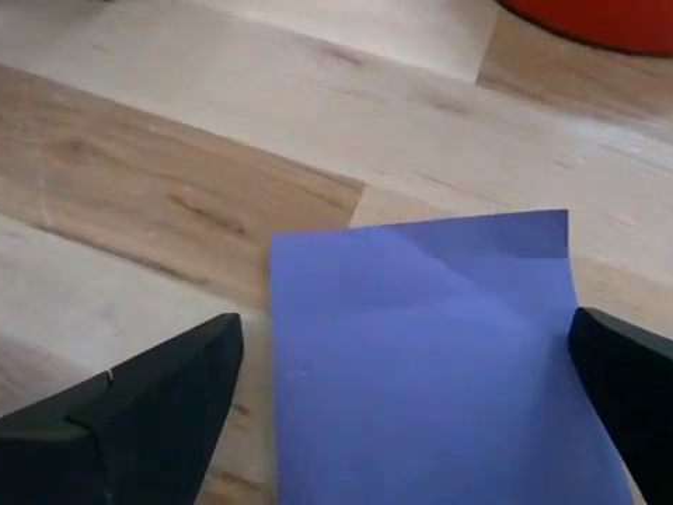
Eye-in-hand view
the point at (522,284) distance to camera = 0.109 m
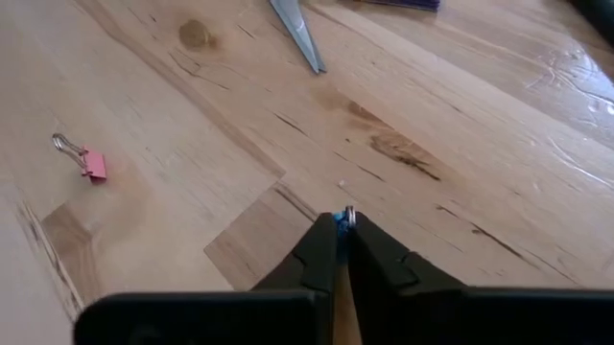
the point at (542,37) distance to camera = 0.139 m
